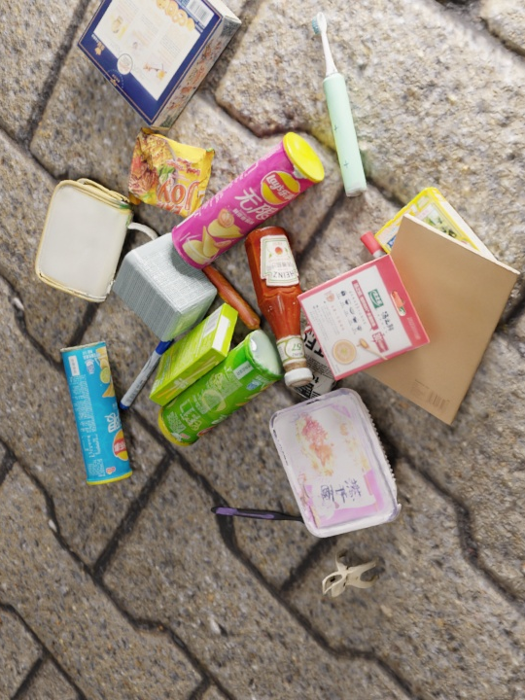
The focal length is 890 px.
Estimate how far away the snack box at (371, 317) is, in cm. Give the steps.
Endpoints: (313, 334), (407, 292)
Actual span ≈ 12.2 cm
Apparent span = √((407 - 313)² + (334 - 292)²) = 103 px
Distance = focal length × actual span / apparent span = 890 × 12.2 / 103 = 105.4 cm
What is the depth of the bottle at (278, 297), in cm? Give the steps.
Endpoints: (264, 227), (299, 387)
Actual span ≈ 20.7 cm
Apparent span = √((299 - 264)² + (387 - 227)²) = 164 px
Distance = focal length × actual span / apparent span = 890 × 20.7 / 164 = 112.3 cm
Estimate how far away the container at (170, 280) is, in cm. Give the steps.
Endpoints: (131, 249), (194, 325)
Actual span ≈ 13.5 cm
Apparent span = √((194 - 131)² + (325 - 249)²) = 99 px
Distance = focal length × actual span / apparent span = 890 × 13.5 / 99 = 121.4 cm
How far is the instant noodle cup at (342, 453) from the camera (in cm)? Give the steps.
Endpoints: (311, 398), (359, 529)
Actual span ≈ 17.8 cm
Apparent span = √((359 - 311)² + (529 - 398)²) = 140 px
Distance = focal length × actual span / apparent span = 890 × 17.8 / 140 = 113.2 cm
